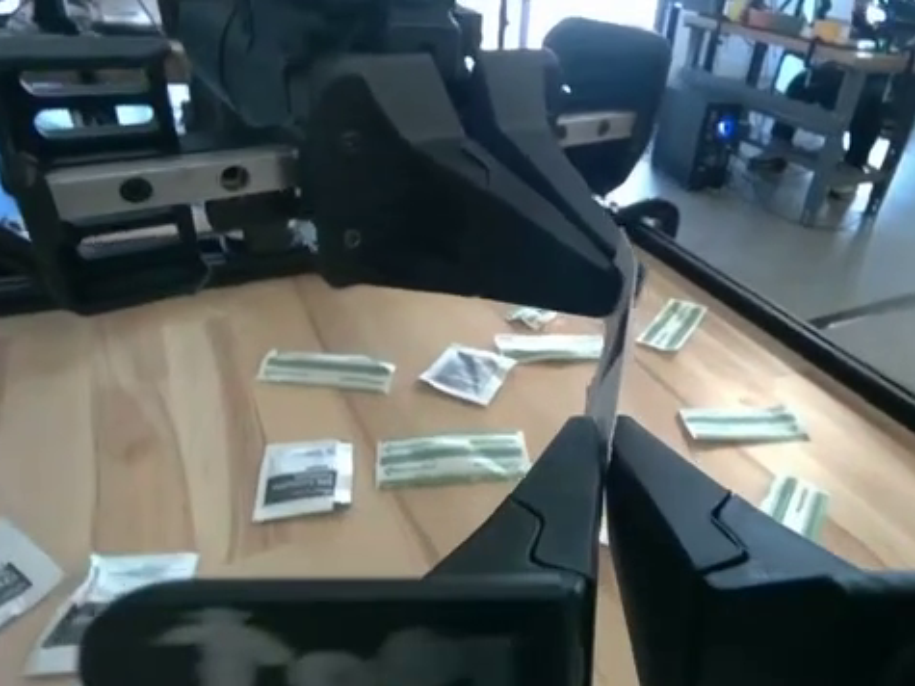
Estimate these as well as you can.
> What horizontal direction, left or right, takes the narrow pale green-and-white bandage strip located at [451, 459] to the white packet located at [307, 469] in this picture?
Left.
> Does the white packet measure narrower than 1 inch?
No.
